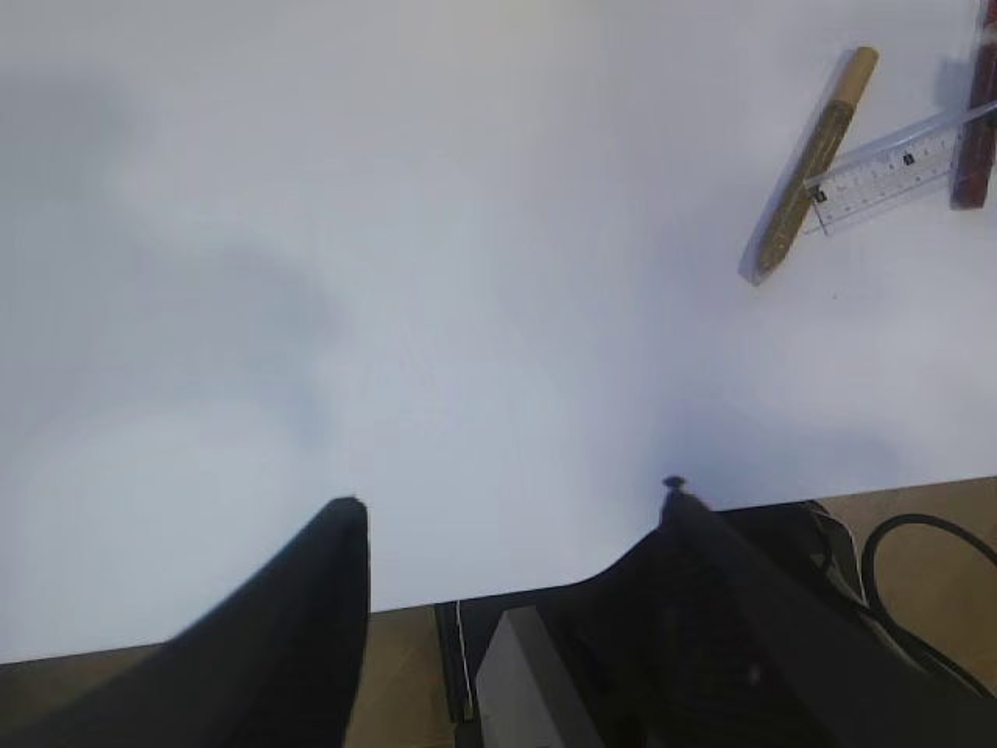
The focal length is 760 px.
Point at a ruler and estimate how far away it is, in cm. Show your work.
Pixel: (908, 164)
Edges: (889, 136), (914, 198)
Apparent span = sqrt((914 - 889)^2 + (198 - 136)^2) = 67 px
True span: about 3.4 cm
Distance from the camera = focal length * true span / apparent span = 760 * 3.4 / 67 = 38.6 cm
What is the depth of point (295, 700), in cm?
8.4
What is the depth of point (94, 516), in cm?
34.3
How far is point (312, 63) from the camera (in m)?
0.36
